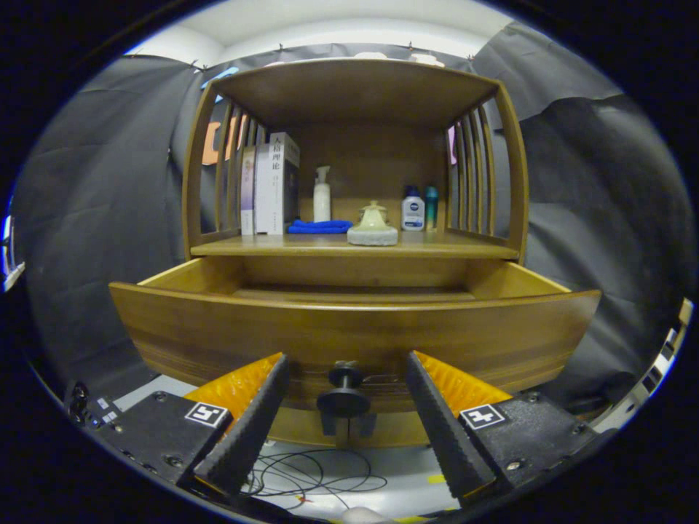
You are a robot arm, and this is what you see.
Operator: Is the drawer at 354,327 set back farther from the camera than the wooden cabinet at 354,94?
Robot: nope
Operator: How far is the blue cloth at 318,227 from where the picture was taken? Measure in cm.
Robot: Roughly 50.5 cm.
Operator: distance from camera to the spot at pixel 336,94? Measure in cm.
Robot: I'd say 38.7 cm.
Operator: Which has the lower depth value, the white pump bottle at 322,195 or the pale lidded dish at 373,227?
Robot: The pale lidded dish, it seems.
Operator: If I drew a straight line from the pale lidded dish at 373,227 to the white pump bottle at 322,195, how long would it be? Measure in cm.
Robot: They're about 31.5 cm apart.
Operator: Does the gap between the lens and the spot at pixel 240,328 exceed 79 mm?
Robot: yep
